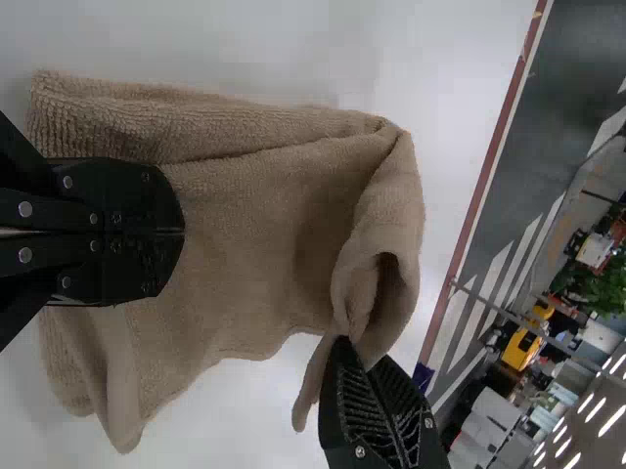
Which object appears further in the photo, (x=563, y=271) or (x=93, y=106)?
(x=563, y=271)

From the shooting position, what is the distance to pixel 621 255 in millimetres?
9437

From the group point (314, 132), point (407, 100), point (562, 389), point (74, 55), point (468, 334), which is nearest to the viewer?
point (74, 55)

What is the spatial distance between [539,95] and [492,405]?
6784 mm

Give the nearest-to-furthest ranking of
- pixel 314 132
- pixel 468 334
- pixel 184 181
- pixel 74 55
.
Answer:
pixel 74 55, pixel 184 181, pixel 314 132, pixel 468 334

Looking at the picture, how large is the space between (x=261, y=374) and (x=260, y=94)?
0.865 feet

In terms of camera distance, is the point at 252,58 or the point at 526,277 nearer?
the point at 252,58

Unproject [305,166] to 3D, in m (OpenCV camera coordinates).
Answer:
(-0.004, -0.042, 0.250)

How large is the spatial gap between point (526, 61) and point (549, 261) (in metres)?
6.058

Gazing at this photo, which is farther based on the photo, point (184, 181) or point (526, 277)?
point (526, 277)

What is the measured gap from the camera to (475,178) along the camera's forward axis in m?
0.509

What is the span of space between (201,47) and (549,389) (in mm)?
10801

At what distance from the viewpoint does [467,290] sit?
3.430 meters

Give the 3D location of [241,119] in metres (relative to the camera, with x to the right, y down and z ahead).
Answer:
(-0.039, -0.061, 0.211)

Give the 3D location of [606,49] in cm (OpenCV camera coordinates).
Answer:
(290.1, -179.1, 374.9)

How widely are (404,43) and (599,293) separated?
11.037 m

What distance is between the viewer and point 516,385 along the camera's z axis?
8.316 metres

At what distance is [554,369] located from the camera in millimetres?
8752

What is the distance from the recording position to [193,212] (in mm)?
220

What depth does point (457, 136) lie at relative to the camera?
41.7 centimetres

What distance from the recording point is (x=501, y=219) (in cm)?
384.7

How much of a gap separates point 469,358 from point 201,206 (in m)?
7.076

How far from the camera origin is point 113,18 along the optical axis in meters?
0.156
